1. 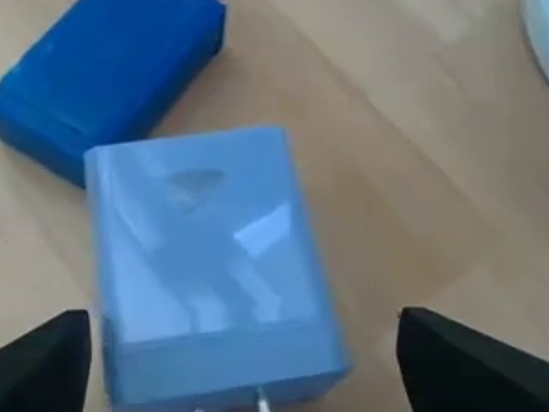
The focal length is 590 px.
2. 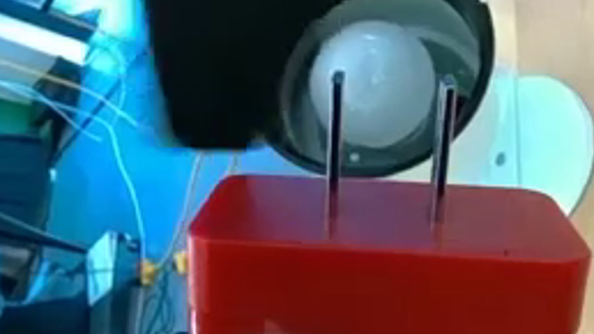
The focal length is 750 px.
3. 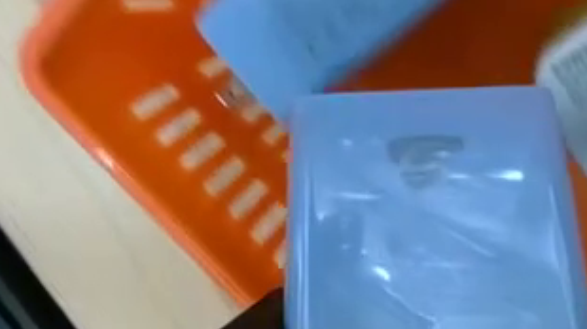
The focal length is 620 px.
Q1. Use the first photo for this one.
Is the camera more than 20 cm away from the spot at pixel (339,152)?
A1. no

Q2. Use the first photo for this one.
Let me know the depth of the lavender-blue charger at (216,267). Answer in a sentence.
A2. The range from the camera to the lavender-blue charger at (216,267) is 11.3 cm.

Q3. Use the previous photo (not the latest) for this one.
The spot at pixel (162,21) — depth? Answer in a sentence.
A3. The z-distance from the camera to the spot at pixel (162,21) is 7.4 cm.

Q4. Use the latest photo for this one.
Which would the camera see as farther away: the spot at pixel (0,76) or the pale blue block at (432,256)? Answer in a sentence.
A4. In terms of distance to the camera, between the spot at pixel (0,76) and the pale blue block at (432,256) the larger belongs to the spot at pixel (0,76).

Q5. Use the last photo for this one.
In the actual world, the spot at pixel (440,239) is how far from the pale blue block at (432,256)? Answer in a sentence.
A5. A string stretched from the spot at pixel (440,239) to the pale blue block at (432,256) would measure 0.3 cm.

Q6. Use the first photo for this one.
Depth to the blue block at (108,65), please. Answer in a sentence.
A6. From the lens, the blue block at (108,65) is about 14.5 cm away.

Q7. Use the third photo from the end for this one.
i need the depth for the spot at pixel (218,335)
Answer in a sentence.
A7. The z-distance from the camera to the spot at pixel (218,335) is 10.7 cm.

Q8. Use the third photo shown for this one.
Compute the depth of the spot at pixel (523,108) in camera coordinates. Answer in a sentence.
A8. The spot at pixel (523,108) is at a depth of 9.4 cm.

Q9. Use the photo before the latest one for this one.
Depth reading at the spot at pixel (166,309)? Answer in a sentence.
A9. The spot at pixel (166,309) has a depth from the camera of 301.7 cm.

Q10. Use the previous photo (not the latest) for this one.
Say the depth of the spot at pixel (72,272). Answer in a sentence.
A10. The distance between the lens and the spot at pixel (72,272) is 357.9 cm.

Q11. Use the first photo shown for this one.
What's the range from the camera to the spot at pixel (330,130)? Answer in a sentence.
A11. The depth of the spot at pixel (330,130) is 16.4 cm.

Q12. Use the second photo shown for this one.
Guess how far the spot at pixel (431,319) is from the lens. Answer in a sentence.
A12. Measured from the camera, the spot at pixel (431,319) is 8.4 cm away.

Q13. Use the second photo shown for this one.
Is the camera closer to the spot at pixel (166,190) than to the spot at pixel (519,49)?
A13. no

